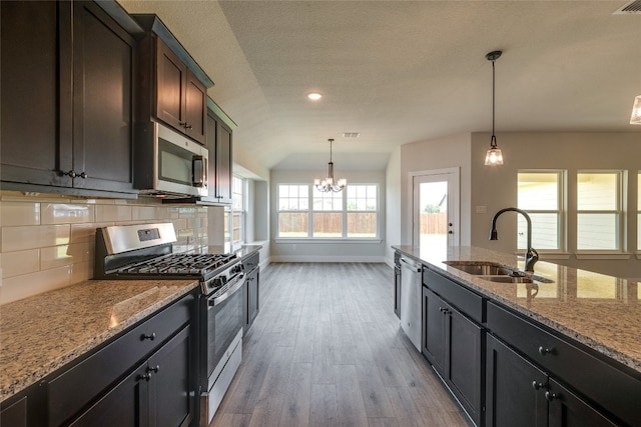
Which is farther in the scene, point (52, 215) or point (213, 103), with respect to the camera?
point (213, 103)

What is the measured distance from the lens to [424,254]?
2678mm

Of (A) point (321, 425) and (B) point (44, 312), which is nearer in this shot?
(B) point (44, 312)

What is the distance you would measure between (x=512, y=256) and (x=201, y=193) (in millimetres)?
2720

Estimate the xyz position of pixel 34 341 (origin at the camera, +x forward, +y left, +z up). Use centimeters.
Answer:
(85, 86, -38)

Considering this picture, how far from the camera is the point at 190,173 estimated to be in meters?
1.99

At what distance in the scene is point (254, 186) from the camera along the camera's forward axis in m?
7.00

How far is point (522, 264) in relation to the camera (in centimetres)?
213

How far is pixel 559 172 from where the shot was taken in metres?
5.00

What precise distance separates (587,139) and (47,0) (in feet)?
22.3

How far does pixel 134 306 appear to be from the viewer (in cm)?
118

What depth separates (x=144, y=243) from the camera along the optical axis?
2.00m

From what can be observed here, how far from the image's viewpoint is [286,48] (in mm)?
2391

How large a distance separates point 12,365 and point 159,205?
177cm

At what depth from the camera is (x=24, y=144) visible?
96 centimetres

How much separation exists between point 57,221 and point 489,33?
120 inches

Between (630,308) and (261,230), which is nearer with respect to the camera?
(630,308)

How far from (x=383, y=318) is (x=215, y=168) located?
8.41 ft

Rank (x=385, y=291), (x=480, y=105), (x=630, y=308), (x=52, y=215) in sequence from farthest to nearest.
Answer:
(x=385, y=291) → (x=480, y=105) → (x=52, y=215) → (x=630, y=308)

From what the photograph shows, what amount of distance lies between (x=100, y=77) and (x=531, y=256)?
265 centimetres

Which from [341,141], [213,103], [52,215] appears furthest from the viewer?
[341,141]

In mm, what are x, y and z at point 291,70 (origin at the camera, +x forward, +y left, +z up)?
(2764, 277, 1392)

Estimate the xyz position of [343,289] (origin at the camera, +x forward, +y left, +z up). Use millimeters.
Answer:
(4742, -376, -1269)
